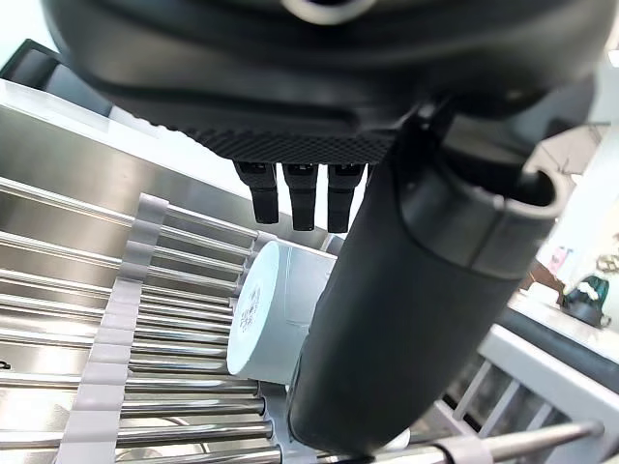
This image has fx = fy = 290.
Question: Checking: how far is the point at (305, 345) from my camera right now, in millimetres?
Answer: 85

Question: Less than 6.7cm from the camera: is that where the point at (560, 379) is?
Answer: No

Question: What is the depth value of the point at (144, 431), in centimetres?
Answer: 10

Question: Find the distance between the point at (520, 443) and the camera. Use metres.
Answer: 0.12

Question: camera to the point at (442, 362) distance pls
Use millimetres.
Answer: 63

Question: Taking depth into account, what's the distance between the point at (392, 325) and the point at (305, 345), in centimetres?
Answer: 3

